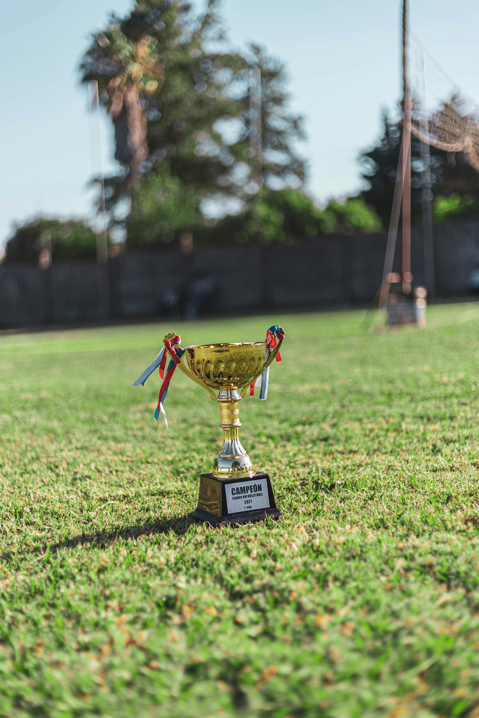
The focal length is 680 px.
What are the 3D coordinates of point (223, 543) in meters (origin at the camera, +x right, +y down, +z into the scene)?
(-0.06, 0.70, 2.61)

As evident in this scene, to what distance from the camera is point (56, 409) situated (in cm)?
628

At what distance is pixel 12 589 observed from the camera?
7.57 feet

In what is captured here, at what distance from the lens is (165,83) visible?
122ft

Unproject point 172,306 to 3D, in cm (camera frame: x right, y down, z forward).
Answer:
(-271, -213, 2755)

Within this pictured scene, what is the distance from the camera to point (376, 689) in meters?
1.59

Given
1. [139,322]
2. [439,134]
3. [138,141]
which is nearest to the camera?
[439,134]

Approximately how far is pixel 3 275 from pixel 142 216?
22.6 feet

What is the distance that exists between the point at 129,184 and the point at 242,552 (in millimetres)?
33066

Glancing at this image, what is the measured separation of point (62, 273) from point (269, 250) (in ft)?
29.8

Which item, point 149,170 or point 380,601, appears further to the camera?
point 149,170

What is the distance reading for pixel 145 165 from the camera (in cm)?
3947

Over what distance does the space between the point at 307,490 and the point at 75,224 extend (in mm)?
42952

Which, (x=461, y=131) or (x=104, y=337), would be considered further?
(x=104, y=337)

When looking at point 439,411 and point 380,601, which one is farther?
point 439,411

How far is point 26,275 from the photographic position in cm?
2967

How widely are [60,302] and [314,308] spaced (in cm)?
1157

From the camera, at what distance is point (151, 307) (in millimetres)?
29109

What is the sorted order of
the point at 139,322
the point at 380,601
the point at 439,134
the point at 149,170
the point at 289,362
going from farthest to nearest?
1. the point at 149,170
2. the point at 139,322
3. the point at 439,134
4. the point at 289,362
5. the point at 380,601

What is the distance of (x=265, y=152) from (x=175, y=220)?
1516 cm

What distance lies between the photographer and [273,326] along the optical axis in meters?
2.90

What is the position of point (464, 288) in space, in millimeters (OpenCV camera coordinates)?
(8395, -2632, 25500)

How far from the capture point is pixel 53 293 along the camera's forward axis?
1173 inches
